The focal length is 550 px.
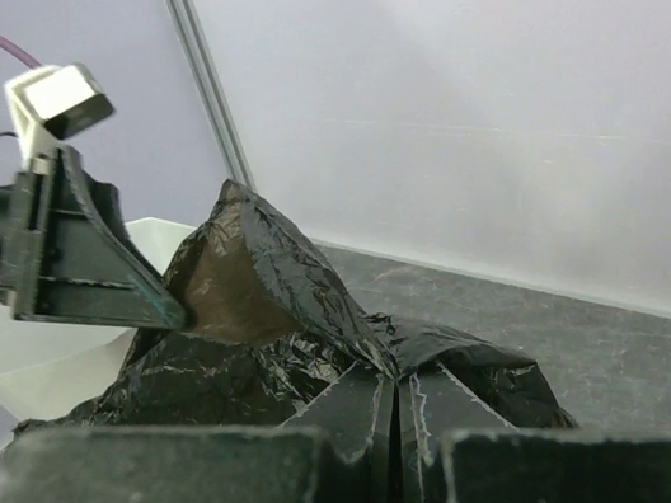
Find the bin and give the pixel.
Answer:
(22, 351)

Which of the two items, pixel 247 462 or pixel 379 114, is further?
pixel 379 114

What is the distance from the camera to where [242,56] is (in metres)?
0.952

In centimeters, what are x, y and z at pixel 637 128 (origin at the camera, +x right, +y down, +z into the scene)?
(35.8, -14.6, 61.5)

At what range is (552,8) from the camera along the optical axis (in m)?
0.610

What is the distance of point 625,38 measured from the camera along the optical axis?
577 millimetres

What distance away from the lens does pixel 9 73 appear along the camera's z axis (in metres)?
0.792

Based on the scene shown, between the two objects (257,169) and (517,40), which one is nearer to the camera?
(517,40)

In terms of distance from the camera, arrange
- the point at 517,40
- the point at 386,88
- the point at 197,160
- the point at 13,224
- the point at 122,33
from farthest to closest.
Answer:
the point at 197,160, the point at 122,33, the point at 386,88, the point at 517,40, the point at 13,224

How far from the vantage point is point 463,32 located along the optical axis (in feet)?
2.268

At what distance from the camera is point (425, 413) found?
0.082 metres

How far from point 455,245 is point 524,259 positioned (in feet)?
0.384

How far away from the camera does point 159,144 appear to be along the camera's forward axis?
0.976 m

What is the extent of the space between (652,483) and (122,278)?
13.08 inches

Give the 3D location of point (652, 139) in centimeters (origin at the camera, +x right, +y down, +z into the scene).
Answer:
(37.4, -13.3, 60.9)

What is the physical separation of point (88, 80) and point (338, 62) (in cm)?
51.9

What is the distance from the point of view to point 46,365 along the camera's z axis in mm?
422

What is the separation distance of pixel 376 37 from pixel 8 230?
22.83 inches
